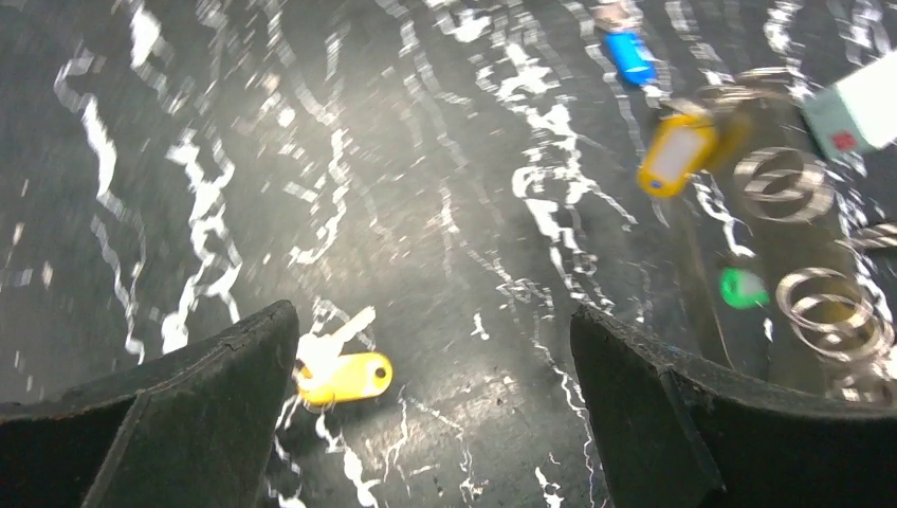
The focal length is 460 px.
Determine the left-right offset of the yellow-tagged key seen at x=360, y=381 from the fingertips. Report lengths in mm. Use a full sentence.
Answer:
Compared with the fingertips, the yellow-tagged key seen at x=360, y=381 sits off to the side by 40 millimetres left.
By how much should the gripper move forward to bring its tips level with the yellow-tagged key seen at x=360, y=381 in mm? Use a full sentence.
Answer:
Ignoring sideways offset, the yellow-tagged key seen at x=360, y=381 is ahead of the fingertips along the gripper's axis by 21 millimetres.
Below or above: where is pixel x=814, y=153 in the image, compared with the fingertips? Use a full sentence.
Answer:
In the image, pixel x=814, y=153 is above the fingertips.
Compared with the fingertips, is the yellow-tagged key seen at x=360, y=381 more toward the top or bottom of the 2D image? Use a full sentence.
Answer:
The yellow-tagged key seen at x=360, y=381 is nearer the bottom of the 2D image than the fingertips.
